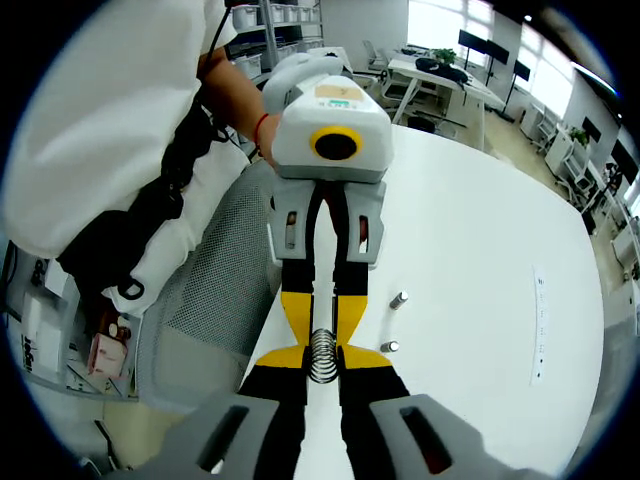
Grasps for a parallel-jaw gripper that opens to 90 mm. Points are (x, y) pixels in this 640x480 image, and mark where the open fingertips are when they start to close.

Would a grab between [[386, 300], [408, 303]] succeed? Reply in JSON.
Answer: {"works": true}

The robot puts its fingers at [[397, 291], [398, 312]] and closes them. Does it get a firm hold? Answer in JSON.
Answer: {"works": true}

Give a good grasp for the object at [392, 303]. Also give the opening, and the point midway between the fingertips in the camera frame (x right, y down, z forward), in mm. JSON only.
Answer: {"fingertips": [[397, 292], [398, 312]], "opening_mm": 33, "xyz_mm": [118, 86, 312]}

